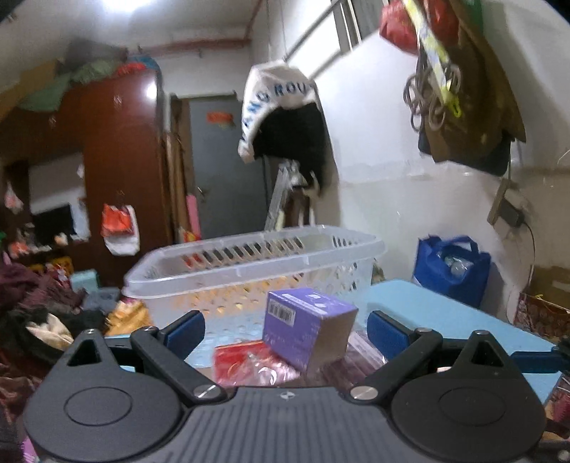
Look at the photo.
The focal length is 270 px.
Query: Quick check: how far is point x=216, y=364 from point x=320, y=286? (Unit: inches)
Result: 5.5
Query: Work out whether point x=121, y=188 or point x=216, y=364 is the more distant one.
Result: point x=121, y=188
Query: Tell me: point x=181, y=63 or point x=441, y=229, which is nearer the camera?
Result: point x=441, y=229
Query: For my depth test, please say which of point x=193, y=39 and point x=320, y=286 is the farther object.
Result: point x=193, y=39
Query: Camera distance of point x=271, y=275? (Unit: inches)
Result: 9.4
